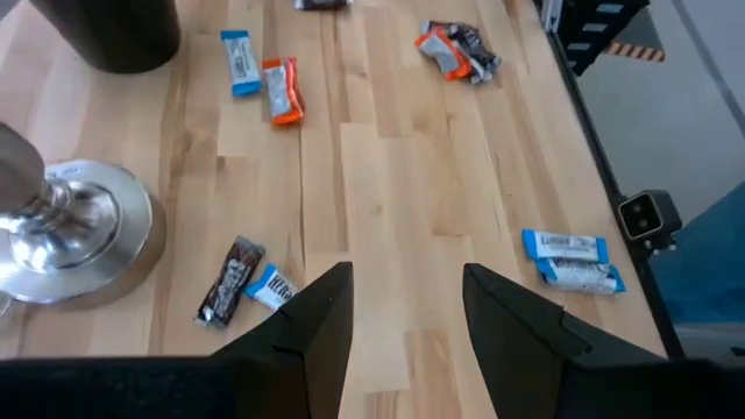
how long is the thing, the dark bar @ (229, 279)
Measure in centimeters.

7.8 cm.

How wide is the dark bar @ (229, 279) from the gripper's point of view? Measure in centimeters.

2.4 cm.

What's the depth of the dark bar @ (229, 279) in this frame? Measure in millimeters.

331 mm.

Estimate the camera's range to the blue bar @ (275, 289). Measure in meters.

0.333 m.

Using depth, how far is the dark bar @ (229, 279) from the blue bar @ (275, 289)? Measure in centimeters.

4.1 cm.

